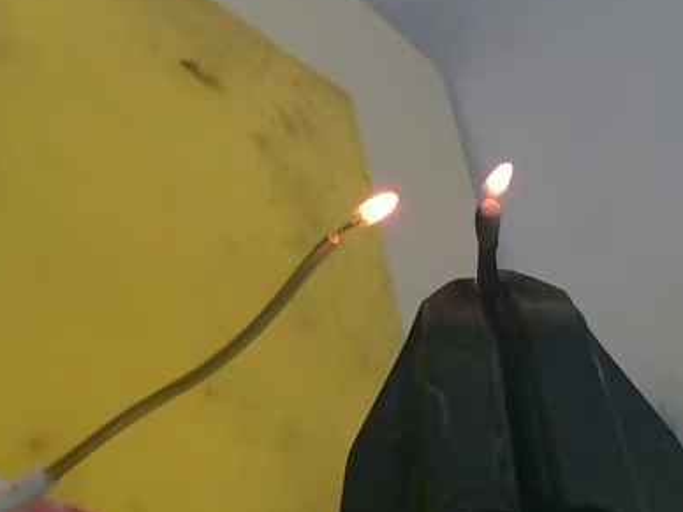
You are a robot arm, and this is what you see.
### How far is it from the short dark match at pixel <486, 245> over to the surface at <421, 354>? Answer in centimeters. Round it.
About 3 cm

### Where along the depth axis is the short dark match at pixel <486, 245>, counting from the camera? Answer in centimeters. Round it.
About 10 cm

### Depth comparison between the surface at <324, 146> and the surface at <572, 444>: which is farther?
The surface at <324, 146>

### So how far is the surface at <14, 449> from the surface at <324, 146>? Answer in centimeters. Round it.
About 30 cm

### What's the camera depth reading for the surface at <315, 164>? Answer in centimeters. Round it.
About 46 cm

